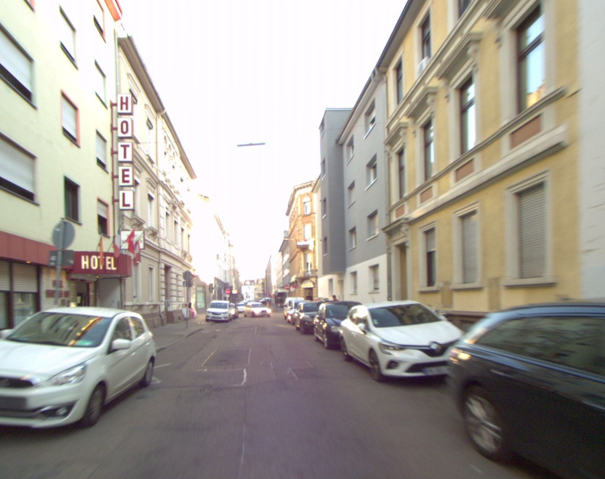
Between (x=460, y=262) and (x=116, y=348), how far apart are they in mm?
10013

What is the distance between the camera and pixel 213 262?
5206 centimetres

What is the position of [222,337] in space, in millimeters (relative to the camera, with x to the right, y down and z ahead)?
(-3832, 4590, 17479)

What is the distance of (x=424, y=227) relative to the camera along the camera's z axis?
1475 cm

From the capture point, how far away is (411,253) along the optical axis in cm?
1570

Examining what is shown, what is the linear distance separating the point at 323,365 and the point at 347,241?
665 inches

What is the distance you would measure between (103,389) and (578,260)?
851 cm

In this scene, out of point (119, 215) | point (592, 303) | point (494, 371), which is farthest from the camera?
point (119, 215)

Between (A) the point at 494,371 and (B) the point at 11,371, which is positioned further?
(B) the point at 11,371

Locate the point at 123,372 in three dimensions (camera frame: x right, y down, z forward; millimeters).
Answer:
(-2734, 1993, 5371)

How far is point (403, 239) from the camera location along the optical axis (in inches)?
645

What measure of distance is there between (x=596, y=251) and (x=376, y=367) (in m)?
4.33

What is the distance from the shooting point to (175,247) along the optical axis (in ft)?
88.0

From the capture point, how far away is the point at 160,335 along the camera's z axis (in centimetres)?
1707

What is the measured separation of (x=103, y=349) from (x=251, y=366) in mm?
4215

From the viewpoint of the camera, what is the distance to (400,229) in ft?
54.3

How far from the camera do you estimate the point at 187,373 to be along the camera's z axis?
8738 mm

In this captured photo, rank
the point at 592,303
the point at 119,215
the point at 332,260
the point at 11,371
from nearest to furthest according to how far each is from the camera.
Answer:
the point at 11,371 → the point at 592,303 → the point at 119,215 → the point at 332,260

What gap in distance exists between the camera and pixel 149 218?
21.7m

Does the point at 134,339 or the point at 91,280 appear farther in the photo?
the point at 91,280

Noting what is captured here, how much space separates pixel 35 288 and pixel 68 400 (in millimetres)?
7351

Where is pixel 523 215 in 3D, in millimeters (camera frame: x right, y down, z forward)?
(5003, -450, 9877)

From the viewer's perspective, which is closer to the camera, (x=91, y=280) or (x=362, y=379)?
(x=362, y=379)
